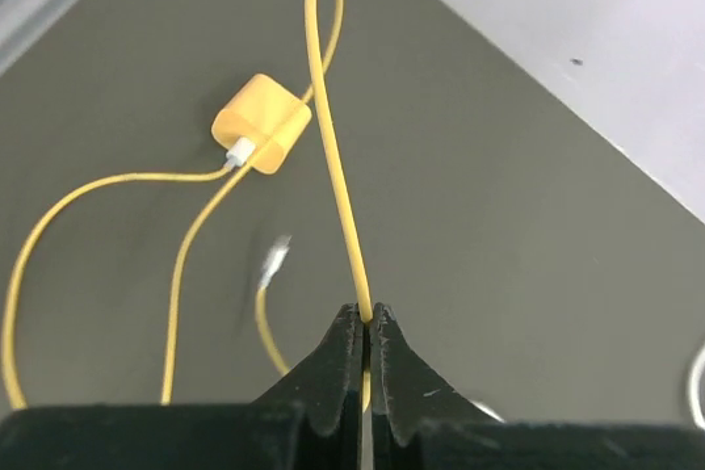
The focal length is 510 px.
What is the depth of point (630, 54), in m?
0.374
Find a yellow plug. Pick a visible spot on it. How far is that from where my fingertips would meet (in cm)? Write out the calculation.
Where the fingertips would meet: at (367, 317), depth: about 14.9 cm
Yellow plug: at (265, 113), depth: about 29.1 cm
Forward = object depth - fingertip depth = 29.1 - 14.9 = 14.2 cm
Right of the fingertips: about -5.7 cm
Down from the fingertips: about -9.8 cm
Total distance = sqrt(forward^2 + right^2 + down^2) = sqrt(14.2^2 + (-5.7)^2 + (-9.8)^2) = 18.2 cm
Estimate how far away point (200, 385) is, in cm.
27.7
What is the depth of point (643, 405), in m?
0.400
